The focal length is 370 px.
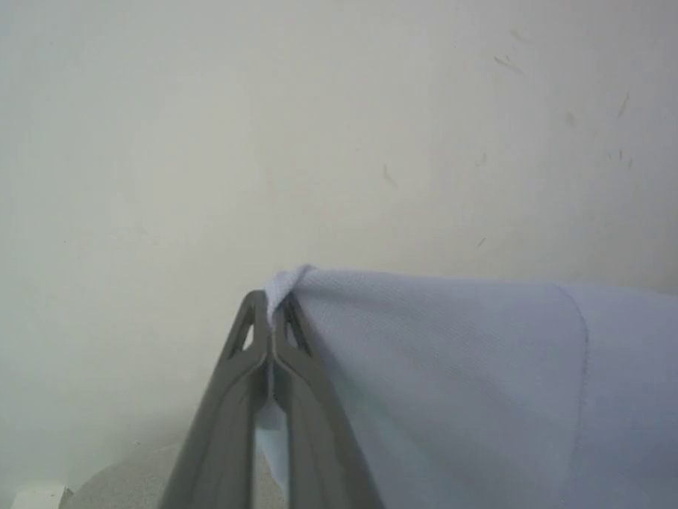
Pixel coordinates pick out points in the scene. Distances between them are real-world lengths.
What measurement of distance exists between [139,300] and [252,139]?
0.811 ft

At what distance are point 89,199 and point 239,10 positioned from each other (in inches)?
9.64

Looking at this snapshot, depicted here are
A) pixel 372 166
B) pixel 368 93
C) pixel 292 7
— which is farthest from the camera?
pixel 372 166

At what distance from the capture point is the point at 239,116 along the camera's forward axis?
0.354m

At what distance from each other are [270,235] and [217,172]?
95 millimetres

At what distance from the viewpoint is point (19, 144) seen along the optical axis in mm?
316

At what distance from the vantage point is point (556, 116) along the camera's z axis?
1.290ft

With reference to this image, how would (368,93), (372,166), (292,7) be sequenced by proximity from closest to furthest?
(292,7) < (368,93) < (372,166)

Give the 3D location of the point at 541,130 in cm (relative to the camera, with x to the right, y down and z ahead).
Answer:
(20.4, -12.6, 40.0)

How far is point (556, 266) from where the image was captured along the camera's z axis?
0.496 m

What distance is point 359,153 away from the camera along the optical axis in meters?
0.403

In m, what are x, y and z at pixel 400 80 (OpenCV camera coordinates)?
(0.058, -0.167, 0.362)

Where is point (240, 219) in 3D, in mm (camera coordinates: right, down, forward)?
(-113, -40, 408)

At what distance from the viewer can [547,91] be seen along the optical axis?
1.262 ft

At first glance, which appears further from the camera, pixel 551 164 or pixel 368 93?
pixel 551 164

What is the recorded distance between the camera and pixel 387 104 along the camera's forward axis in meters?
0.373

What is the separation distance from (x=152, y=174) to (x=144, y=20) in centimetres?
14.3

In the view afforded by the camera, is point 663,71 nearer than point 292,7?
No

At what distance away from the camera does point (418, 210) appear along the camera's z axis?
0.451 m

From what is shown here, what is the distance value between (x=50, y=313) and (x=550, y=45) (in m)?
0.635

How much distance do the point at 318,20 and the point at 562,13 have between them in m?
0.244

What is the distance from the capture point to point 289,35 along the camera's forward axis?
0.330 meters

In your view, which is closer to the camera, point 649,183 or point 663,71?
point 663,71
